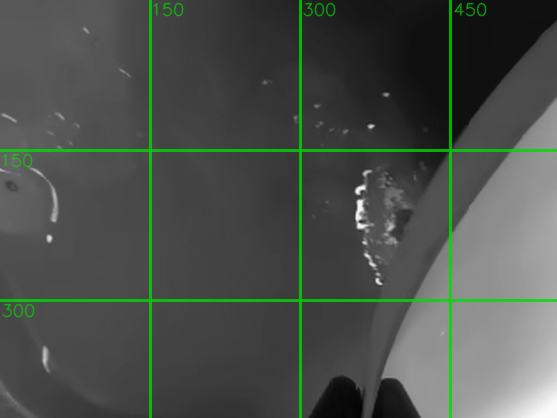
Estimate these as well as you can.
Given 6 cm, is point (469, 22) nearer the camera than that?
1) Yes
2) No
2)
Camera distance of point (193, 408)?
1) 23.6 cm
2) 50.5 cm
1)
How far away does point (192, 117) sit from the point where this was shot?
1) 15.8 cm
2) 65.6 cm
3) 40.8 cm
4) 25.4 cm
1)
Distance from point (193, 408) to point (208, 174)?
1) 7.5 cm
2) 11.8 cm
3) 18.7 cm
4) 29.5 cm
2)
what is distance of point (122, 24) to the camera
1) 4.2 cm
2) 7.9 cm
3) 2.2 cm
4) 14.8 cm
4)
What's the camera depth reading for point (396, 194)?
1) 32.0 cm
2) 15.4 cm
2)
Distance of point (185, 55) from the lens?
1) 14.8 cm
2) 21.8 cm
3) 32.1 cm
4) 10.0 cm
1)
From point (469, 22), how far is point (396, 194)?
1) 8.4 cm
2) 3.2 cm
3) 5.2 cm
3)
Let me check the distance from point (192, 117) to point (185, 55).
1.8 cm
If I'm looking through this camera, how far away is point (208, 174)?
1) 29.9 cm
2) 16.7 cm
2)
